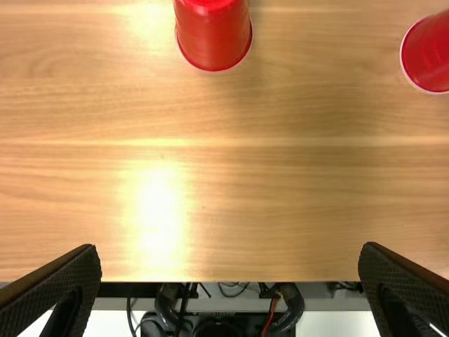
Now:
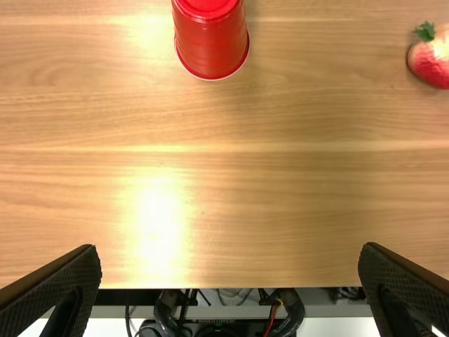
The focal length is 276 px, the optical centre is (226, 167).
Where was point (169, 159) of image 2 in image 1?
[170, 153]
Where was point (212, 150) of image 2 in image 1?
[213, 144]
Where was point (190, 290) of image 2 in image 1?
[191, 283]
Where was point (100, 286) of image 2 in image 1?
[102, 280]
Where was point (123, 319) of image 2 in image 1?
[125, 311]
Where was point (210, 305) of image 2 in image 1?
[210, 296]
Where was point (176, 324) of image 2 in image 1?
[177, 316]
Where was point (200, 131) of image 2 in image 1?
[201, 125]
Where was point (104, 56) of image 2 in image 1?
[104, 47]
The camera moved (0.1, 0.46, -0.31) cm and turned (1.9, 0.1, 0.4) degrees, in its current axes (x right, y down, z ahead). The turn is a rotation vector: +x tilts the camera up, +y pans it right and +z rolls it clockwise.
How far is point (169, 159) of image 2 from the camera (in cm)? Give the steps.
Match in image 1: (170, 153)
Lens distortion: small
With the camera's turn undone = (170, 153) rotated by (-1.9, -0.1, -0.4) degrees = (169, 163)
Parallax in y = 163 - 159 = 4 px, too small to triangulate
Depth by eye ~ 34.7 cm
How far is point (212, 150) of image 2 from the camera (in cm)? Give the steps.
Match in image 1: (213, 144)
Lens distortion: small
With the camera's turn undone = (213, 144) rotated by (-1.9, -0.1, -0.4) degrees = (212, 153)
Parallax in y = 153 - 150 = 3 px, too small to triangulate
Depth by eye ~ 34.8 cm
